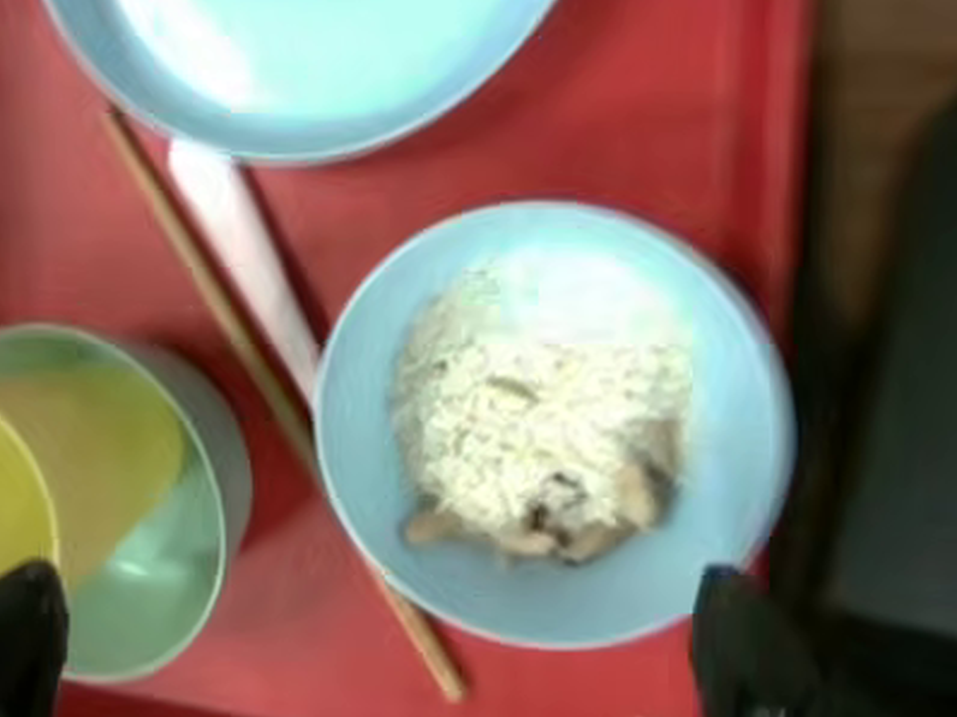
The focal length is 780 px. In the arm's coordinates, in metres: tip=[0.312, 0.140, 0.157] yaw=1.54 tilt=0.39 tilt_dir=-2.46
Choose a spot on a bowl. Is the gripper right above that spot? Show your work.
Bowl: pixel (551, 424)
Where the gripper would land: (507, 360)
Gap right in the image ≈ 0.014 m
Gap up in the image ≈ -0.019 m
Image right, in the arm's axes = (cos(yaw), sin(yaw)) = (cos(1.54), sin(1.54)) = (0.031, 1.000)
Image up, in the arm's axes = (-sin(yaw), cos(yaw)) = (-1.000, 0.031)
Move = gap right × image right + gap up × image up = 0.014 × (0.031, 1.000) + (-0.019) × (-1.000, 0.031) = (0.019, 0.013) m
Target = tip + move = (0.312, 0.140) + (0.019, 0.013) = (0.331, 0.153) m
Distance to move = √(0.019² + 0.013²) = 0.023 m
Lined up (within 0.02 m)? 0.023 ≥ 0.02, so no
